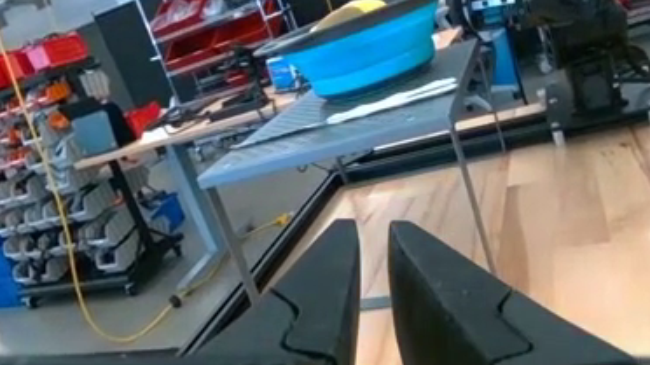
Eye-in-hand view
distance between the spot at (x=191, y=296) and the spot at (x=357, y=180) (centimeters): 211.4
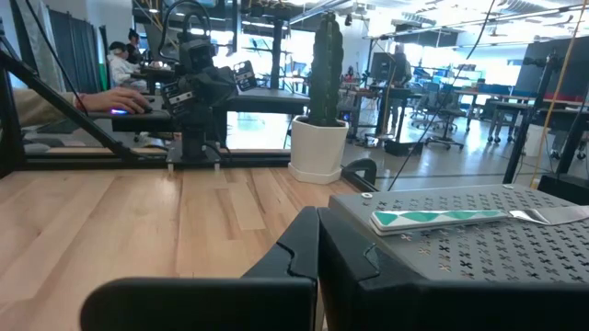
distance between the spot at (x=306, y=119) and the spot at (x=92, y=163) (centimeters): 49.7
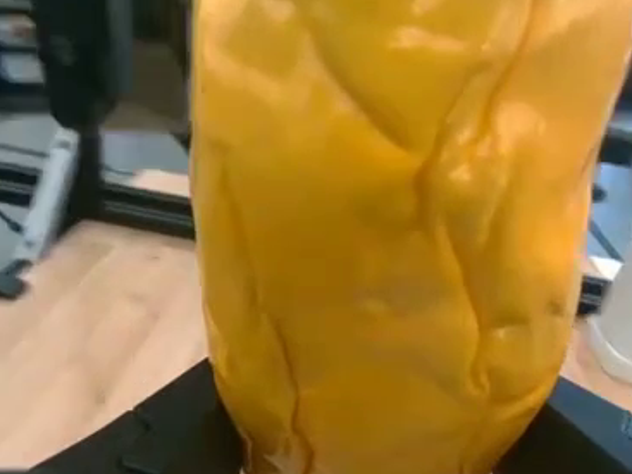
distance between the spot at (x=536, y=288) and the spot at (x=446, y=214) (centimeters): 1.6
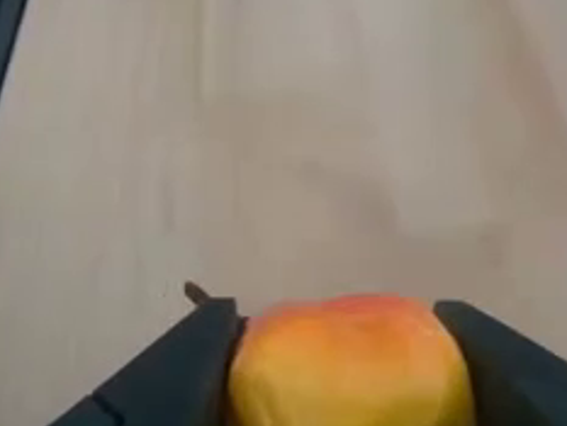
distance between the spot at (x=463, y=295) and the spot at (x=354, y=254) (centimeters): 2.5
